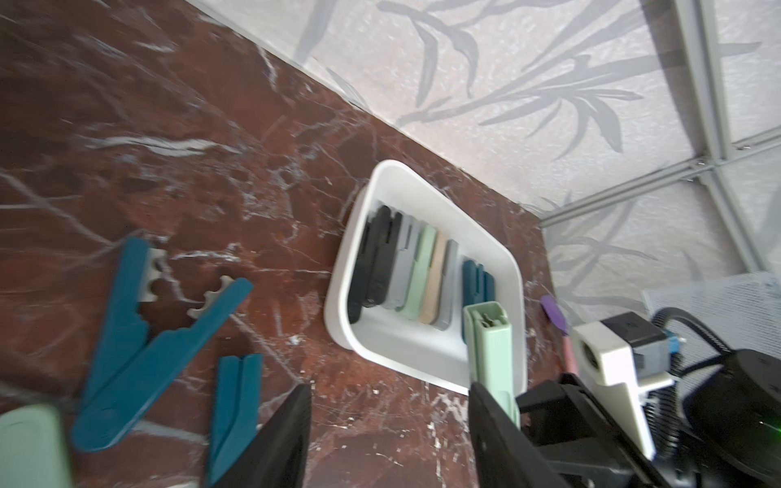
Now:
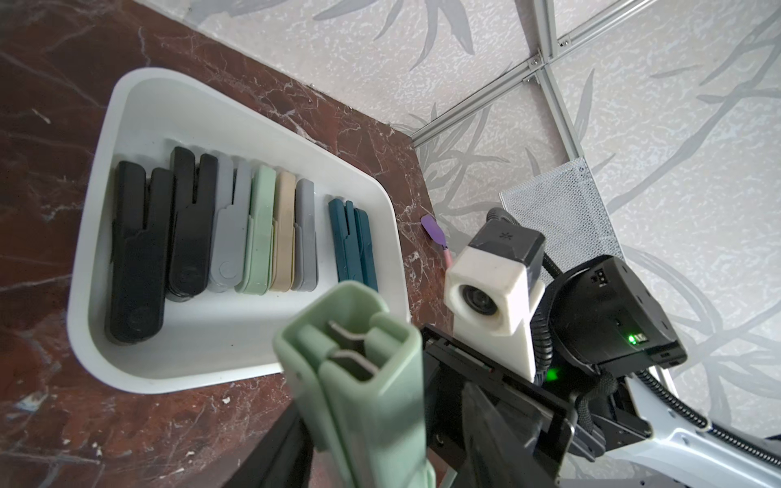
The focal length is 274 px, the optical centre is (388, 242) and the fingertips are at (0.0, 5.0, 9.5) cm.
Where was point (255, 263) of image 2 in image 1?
[413, 295]
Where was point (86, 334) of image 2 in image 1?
[344, 305]
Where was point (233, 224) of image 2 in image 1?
[405, 262]
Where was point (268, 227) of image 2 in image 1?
[424, 271]
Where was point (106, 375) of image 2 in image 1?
[347, 332]
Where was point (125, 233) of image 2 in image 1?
[360, 254]
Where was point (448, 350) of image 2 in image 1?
[580, 396]
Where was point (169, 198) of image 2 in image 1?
[375, 237]
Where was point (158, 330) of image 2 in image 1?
[358, 320]
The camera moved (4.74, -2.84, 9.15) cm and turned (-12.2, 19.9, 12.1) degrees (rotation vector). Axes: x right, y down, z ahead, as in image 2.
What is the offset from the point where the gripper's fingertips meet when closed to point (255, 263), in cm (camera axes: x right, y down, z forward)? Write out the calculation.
Same point in image 1: (413, 295)
Lens distortion: small
Corrected for the turn = (413, 295) rotated by (12.2, -19.9, -12.1) degrees = (322, 240)
Disparity in x = 322 − 255 = 67 px
Pixels from centre = 322 − 388 = -66 px
Depth = (focal length × move right − pixels from centre × move ahead) / disparity = (274 × 4.74 − (-66) × 9.15) / 67 = (1298.76 − (-603.9)) / 67 = 1902.66 / 67 = 28.4 cm
Right of the camera ≈ -13.8 cm
Down from the camera ≈ 2.0 cm
Offset = (right, down, depth) − fingertips = (-13.8, 2.0, 28.4) − (0.0, 5.0, 9.5) = (-13.8, -3.0, 18.9) cm
Would the fingertips close on that exact spot? no
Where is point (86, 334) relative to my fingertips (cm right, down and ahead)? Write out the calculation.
Same point in image 1: (344, 305)
Lens distortion: small
Corrected for the turn = (344, 305) rotated by (12.2, -19.9, -12.1) degrees = (250, 268)
Disparity in x = 250 − 86 = 164 px
Pixels from centre = 250 − 388 = -138 px
Depth = (focal length × move right − pixels from centre × move ahead) / disparity = (274 × 4.74 − (-138) × 9.15) / 164 = (1298.76 − (-1262.7)) / 164 = 2561.46 / 164 = 15.6 cm
Right of the camera ≈ -17.3 cm
Down from the camera ≈ 4.9 cm
Offset = (right, down, depth) − fingertips = (-17.3, 4.9, 15.6) − (0.0, 5.0, 9.5) = (-17.3, -0.1, 6.1) cm
Would the fingertips close on that exact spot? no
